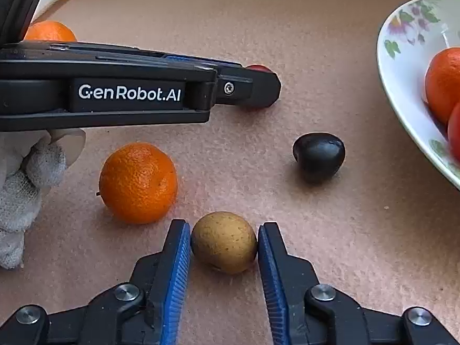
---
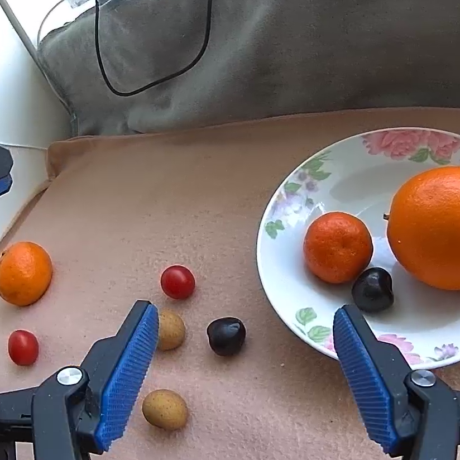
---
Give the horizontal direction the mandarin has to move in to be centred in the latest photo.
left
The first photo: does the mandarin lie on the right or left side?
left
